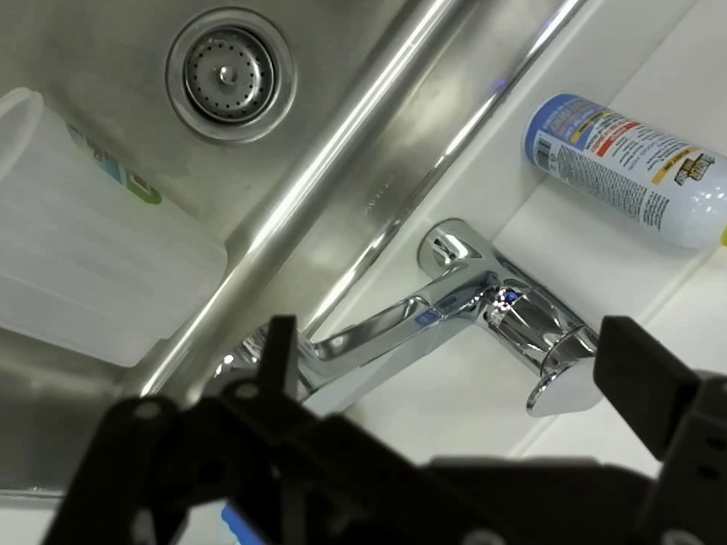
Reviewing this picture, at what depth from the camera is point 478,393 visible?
1.624 feet

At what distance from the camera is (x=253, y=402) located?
11.0 cm

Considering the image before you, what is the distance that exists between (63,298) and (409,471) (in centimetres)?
39.2

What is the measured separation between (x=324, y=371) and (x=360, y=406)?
0.304 meters

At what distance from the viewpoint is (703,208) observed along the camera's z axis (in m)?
0.375

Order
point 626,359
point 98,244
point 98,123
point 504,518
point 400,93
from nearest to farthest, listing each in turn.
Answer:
point 504,518, point 626,359, point 98,244, point 98,123, point 400,93

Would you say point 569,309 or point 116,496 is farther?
point 569,309

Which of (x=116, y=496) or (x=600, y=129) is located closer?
(x=116, y=496)

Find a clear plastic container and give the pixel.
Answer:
[71, 235]

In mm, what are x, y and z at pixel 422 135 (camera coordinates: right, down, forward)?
(52, -122, 497)

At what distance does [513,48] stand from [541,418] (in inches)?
12.18

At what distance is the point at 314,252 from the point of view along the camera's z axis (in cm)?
53.3

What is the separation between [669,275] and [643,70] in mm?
193

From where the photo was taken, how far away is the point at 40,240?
367 mm

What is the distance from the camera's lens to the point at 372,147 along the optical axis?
0.521 m

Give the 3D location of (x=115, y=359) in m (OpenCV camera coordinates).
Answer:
(-0.214, 0.075, 0.471)

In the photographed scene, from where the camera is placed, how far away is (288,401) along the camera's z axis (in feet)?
0.364

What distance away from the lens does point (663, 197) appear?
389mm

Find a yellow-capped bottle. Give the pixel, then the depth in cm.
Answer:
[640,170], 40.3 cm
